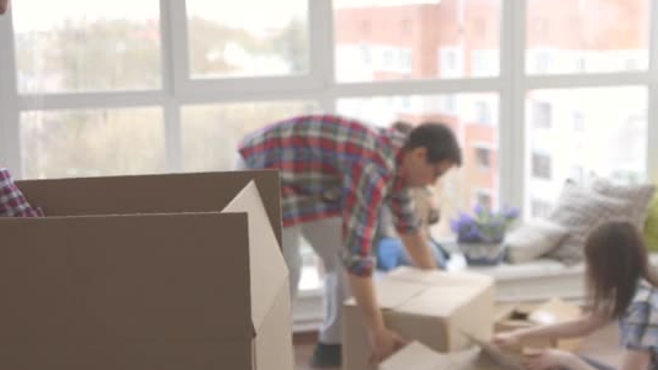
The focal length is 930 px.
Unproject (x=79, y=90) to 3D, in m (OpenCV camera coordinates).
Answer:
(-1.06, -0.40, 3.96)

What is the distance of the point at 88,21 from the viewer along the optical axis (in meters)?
3.91

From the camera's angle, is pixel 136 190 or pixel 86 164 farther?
pixel 86 164

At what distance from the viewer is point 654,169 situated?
4551 mm

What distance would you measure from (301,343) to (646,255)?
1890 millimetres

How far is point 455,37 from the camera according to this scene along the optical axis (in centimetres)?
431

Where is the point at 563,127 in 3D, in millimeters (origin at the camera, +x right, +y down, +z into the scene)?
(1125, -275, 4444)

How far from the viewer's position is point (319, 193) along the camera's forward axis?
3.10 m

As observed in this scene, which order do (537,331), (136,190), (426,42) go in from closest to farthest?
(136,190)
(537,331)
(426,42)

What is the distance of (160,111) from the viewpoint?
4045 mm

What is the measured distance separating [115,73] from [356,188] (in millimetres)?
1624

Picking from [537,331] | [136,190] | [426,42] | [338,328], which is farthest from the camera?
[426,42]

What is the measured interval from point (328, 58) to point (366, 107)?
299 millimetres

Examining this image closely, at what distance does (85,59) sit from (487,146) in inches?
73.7

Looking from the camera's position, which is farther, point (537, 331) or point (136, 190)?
point (537, 331)

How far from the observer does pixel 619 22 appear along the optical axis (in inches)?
174

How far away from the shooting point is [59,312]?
2.74 ft

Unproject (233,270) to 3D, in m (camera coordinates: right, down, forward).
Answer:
(-0.09, 0.08, 0.83)

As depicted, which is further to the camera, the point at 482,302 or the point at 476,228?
the point at 476,228

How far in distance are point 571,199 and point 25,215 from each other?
3526 millimetres

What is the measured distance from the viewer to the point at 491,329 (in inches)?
118

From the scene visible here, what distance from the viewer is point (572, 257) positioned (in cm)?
413

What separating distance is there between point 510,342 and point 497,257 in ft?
4.72
